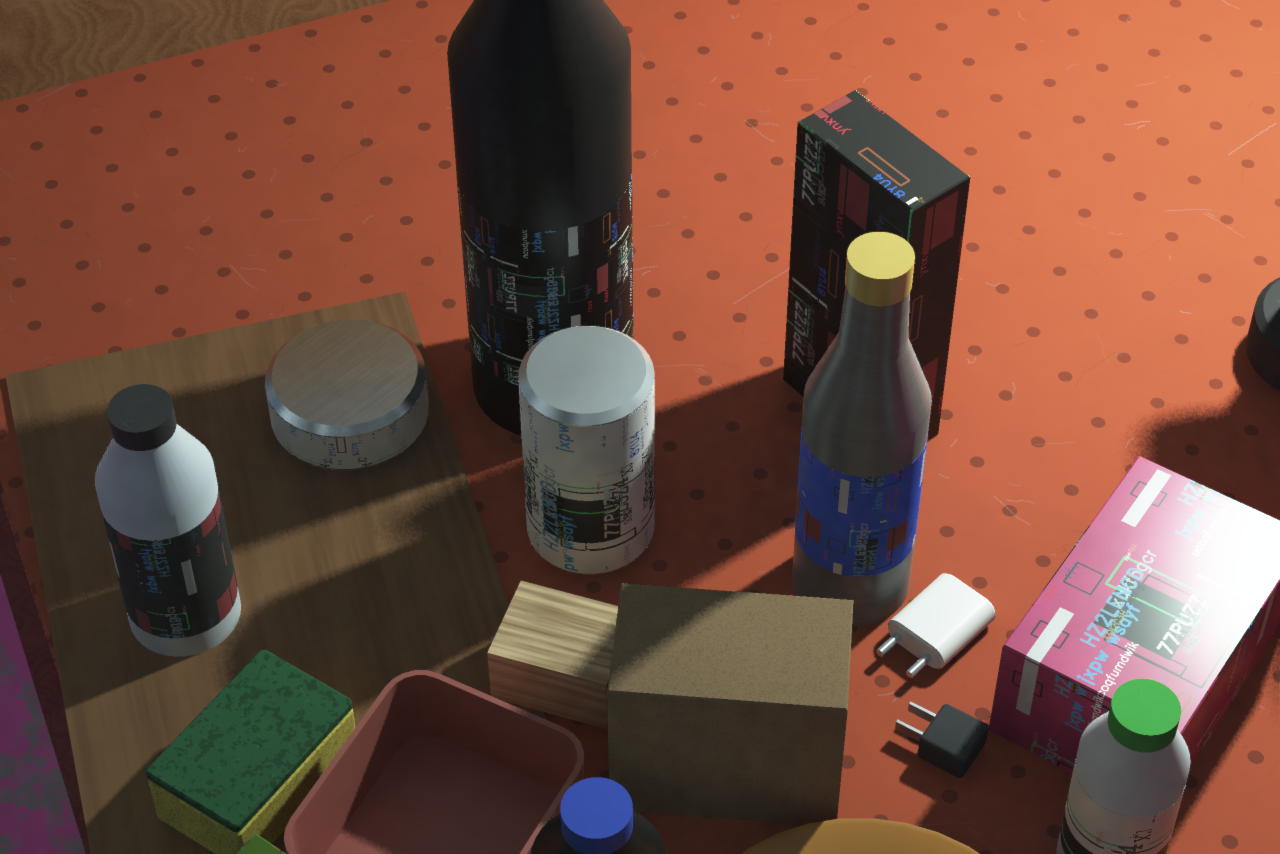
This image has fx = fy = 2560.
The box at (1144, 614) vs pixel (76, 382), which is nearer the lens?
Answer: the box at (1144, 614)
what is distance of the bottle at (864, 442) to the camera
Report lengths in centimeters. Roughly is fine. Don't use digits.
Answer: one hundred eighteen centimetres
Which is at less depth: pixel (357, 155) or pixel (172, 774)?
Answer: pixel (172, 774)
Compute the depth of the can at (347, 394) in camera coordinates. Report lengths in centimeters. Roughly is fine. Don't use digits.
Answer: one hundred thirty-four centimetres
